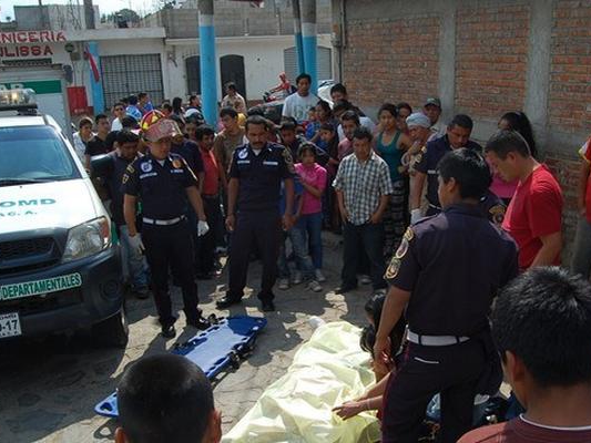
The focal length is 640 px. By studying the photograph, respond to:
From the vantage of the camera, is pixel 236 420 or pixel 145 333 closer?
pixel 236 420

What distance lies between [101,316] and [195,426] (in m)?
3.19

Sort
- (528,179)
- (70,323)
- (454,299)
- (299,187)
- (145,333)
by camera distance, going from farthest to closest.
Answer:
(299,187) → (145,333) → (70,323) → (528,179) → (454,299)

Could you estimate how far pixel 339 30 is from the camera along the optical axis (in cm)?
975

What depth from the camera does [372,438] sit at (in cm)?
368

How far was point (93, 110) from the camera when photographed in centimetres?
2518

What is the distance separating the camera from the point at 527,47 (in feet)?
21.2

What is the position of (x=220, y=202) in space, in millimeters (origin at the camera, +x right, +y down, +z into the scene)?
(-884, -227, 7430)

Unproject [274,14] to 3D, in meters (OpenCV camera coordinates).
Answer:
(-0.91, -8.93, 27.44)

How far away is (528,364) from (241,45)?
2679 cm

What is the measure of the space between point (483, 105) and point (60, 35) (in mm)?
20933

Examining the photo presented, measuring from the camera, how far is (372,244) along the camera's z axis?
20.3 ft

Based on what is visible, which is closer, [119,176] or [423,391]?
[423,391]

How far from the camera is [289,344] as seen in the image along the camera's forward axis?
535 centimetres

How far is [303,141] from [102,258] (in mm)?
2935

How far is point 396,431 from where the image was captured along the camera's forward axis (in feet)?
9.69

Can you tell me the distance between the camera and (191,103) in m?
14.8

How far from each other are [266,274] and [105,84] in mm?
21711

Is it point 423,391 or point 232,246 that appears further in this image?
point 232,246

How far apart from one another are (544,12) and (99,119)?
560 centimetres

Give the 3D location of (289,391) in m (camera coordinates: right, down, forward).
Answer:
(-0.03, 1.03, 3.85)

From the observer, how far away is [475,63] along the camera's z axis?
23.7 feet

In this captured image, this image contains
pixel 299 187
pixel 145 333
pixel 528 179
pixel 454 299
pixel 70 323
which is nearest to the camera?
pixel 454 299
